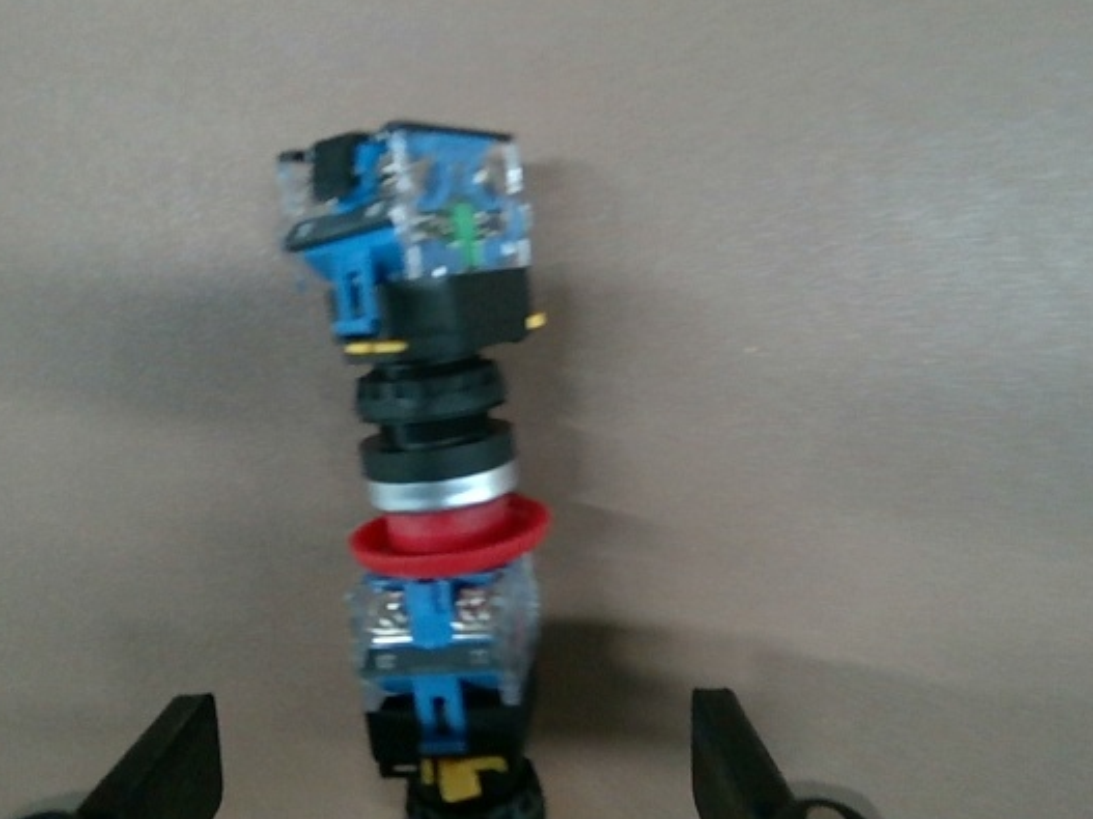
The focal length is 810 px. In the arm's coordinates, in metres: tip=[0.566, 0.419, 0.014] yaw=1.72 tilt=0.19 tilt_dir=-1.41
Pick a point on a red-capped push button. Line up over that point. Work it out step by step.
Red-capped push button: pixel (440, 328)
Spot straight below the gripper: (456, 705)
Error right in the image: about 0.004 m
Error up in the image: about 0.076 m
Image right, in the arm's axes = (cos(yaw), sin(yaw)) = (cos(1.72), sin(1.72)) = (-0.149, 0.989)
Image up, in the arm's axes = (-sin(yaw), cos(yaw)) = (-0.989, -0.149)
Move = error right * image right + error up * image up = 0.004 * (-0.149, 0.989) + 0.076 * (-0.989, -0.149) = (-0.076, -0.007) m
New position = tip + move = (0.566, 0.419) + (-0.076, -0.007) = (0.490, 0.412) m
Distance to move = sqrt((-0.076)^2 + (-0.007)^2) = 0.076 m
Lined up before moving (within 0.02 m)? 0.076 >= 0.02, so no
